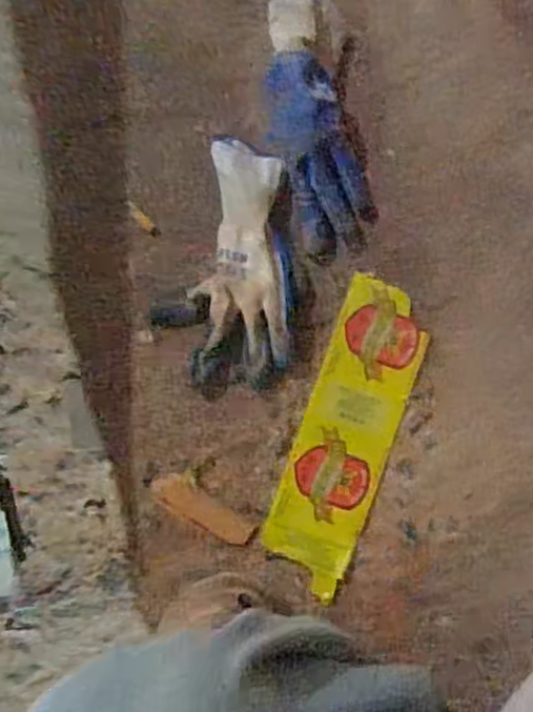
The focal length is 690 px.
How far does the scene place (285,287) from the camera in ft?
1.94

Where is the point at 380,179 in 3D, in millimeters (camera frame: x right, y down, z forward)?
(105, -155, 611)

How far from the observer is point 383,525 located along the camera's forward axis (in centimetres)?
59.2

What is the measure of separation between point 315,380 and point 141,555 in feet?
0.69

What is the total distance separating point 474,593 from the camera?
0.57 m

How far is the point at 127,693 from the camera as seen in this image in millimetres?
228

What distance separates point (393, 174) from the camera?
0.61m

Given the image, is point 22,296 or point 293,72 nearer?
point 293,72

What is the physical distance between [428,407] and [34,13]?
46.9cm

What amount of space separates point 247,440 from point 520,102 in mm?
390

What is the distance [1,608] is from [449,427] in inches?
15.65

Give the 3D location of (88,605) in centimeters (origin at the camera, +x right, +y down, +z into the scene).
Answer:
(-14.1, 21.0, 61.0)

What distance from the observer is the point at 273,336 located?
59.4 cm

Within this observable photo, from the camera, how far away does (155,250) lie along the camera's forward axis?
625 millimetres

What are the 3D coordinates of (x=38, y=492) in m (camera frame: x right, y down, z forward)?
(-0.182, 0.116, 0.625)

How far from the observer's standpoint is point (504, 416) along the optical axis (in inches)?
23.17

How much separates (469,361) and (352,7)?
0.33m

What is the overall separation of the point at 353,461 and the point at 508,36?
40.6cm

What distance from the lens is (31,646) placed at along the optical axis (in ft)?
2.00
